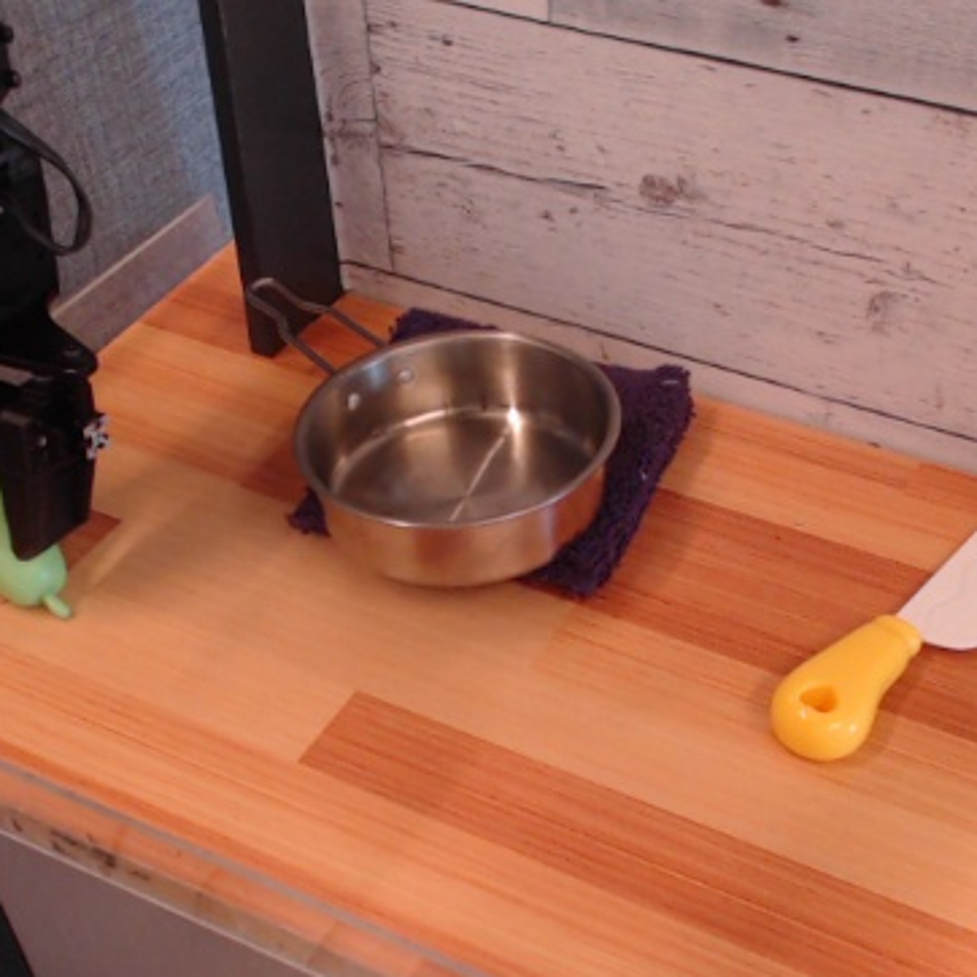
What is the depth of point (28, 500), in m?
0.46
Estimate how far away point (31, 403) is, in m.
0.45
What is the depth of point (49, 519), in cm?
48.0
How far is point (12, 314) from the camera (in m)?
0.46
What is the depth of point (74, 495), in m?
0.49
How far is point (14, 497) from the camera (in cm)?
46.4
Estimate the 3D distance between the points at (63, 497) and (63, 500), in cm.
0.1
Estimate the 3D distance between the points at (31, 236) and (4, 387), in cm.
4.3
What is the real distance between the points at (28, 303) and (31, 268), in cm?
1.0
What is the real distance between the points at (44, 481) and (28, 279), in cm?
5.9
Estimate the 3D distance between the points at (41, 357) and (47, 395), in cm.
1.1
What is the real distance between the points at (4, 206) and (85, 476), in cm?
7.9
